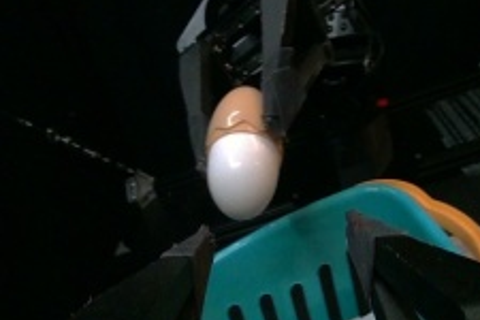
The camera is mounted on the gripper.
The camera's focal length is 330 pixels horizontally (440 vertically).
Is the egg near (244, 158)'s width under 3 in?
Yes
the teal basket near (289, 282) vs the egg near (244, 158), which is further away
It would be the teal basket.
